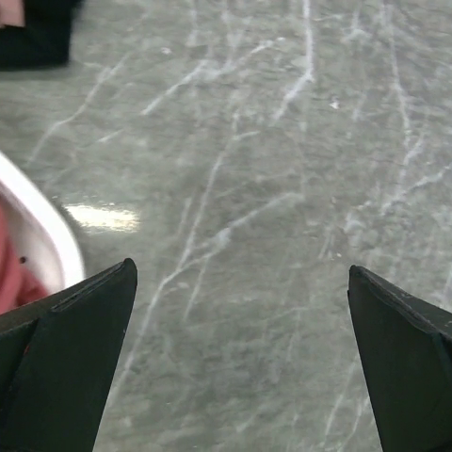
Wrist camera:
Prompt: How far is it, along the gripper's heading, from the fingertips to the black cloth at column 36, row 46?
Response: 0.202 m.

Prompt: left shift needed to align gripper with the black cloth at column 36, row 46?
Response: Yes.

